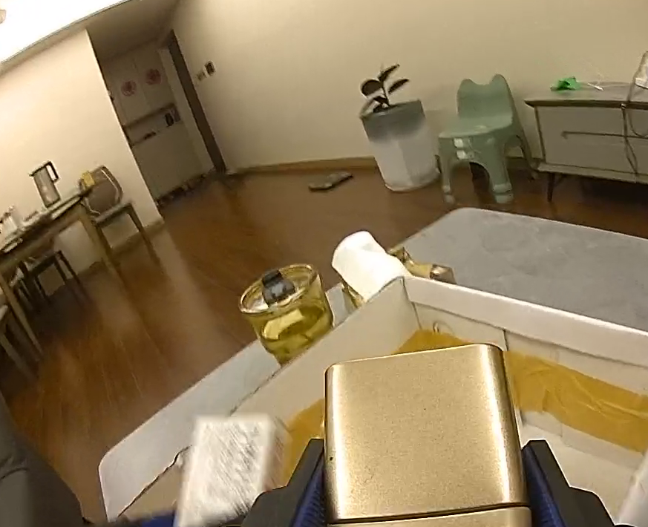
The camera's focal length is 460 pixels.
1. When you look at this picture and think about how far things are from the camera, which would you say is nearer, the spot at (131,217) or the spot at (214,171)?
the spot at (131,217)
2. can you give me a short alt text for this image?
a tilted wrist-camera view of a table and a living space with a potted plant and a small chair.
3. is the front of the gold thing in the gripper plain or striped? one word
plain
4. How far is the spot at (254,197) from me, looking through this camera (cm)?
367 centimetres
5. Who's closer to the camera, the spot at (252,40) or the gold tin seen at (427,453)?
the gold tin seen at (427,453)
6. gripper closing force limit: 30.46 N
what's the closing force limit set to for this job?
30.46 N
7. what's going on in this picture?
a gripper is holding a gold metallic case over an open white box on a grey table, with a wood-floored room behind it.
